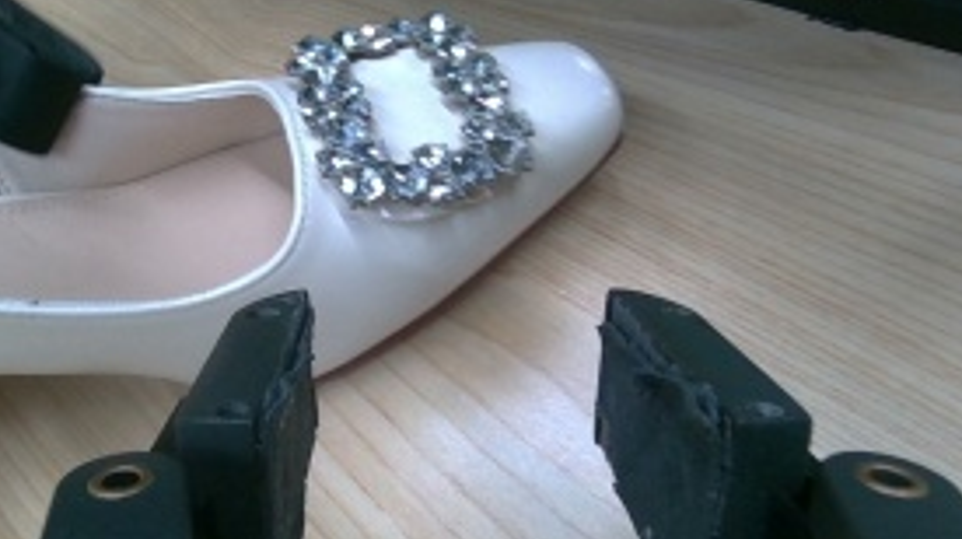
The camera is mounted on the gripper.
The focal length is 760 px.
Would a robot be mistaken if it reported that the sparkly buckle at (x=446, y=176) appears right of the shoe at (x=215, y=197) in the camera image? no
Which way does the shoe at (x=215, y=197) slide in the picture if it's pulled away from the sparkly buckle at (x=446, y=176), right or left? left
